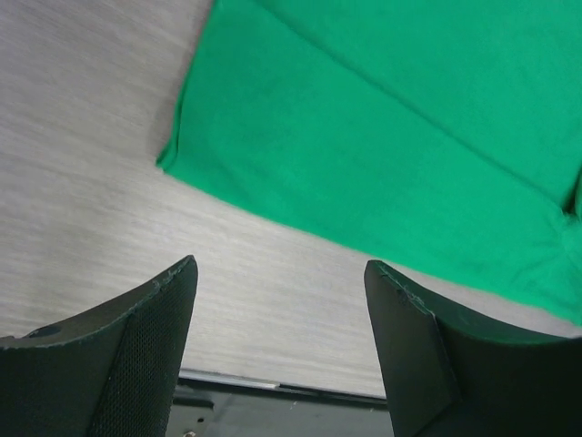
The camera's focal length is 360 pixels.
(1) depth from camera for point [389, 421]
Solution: 17.0 inches
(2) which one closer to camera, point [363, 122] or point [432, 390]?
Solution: point [432, 390]
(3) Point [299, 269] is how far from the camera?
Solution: 11.7 inches
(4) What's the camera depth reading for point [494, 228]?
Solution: 13.5 inches
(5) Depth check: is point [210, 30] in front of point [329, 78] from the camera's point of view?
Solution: yes
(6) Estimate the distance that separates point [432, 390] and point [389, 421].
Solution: 16.2 inches
